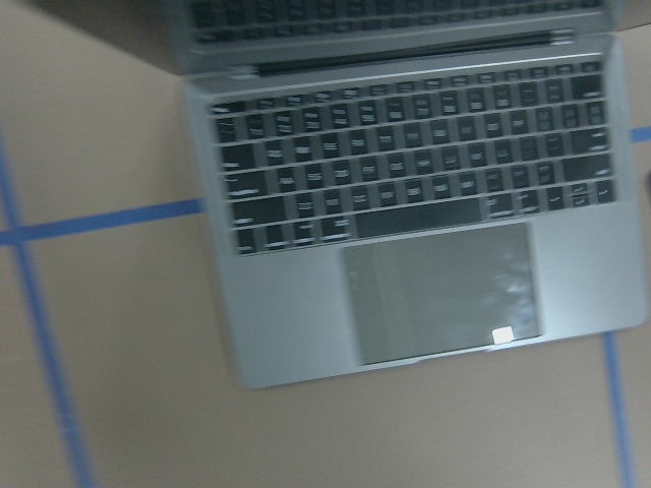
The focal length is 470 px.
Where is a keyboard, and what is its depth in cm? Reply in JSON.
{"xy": [394, 155], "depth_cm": 30.9}
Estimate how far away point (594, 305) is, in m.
0.342
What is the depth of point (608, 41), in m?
0.312
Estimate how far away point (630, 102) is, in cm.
32.9
